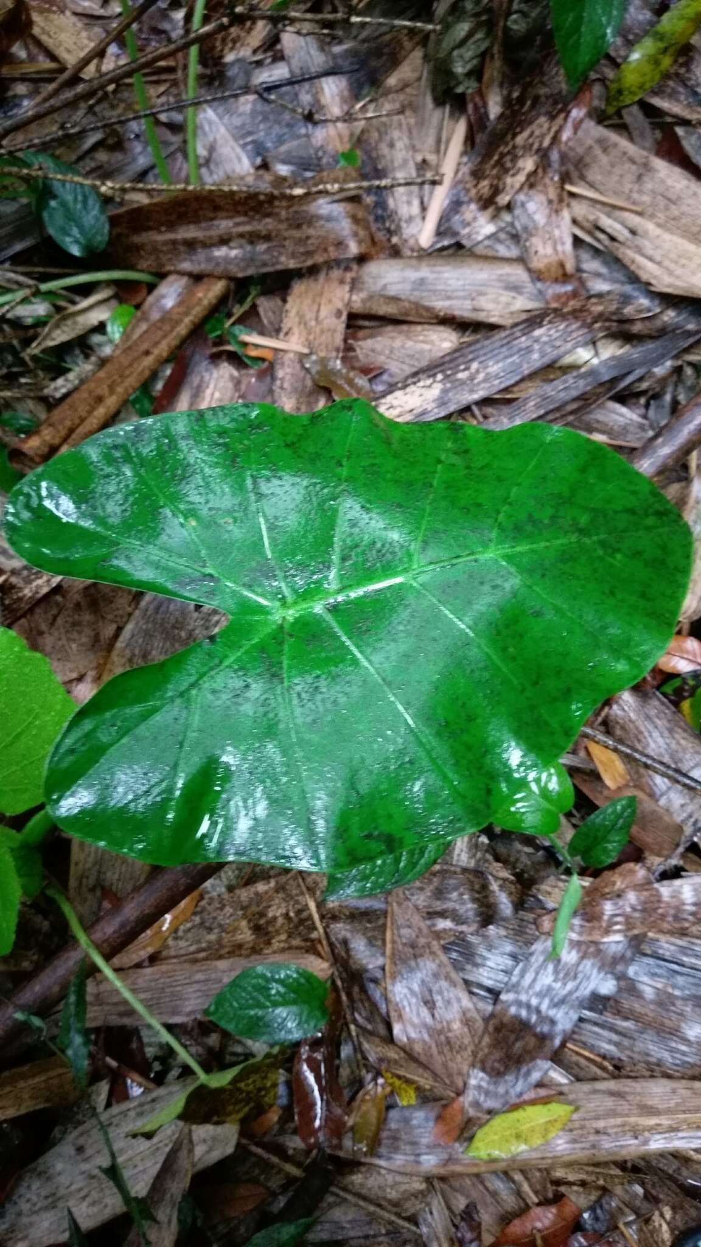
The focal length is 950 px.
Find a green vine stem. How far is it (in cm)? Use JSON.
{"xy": [118, 984], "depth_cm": 44.9}
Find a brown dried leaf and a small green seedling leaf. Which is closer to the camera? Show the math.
Brown dried leaf: at (237, 232), depth: about 60.7 cm
Small green seedling leaf: at (75, 1029), depth: about 44.2 cm
Depths: 44.2 < 60.7
Closer to the camera: small green seedling leaf
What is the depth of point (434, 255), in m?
0.619
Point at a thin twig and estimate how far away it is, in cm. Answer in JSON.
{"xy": [334, 978], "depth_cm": 53.6}
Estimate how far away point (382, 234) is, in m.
0.622
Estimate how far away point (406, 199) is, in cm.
62.1
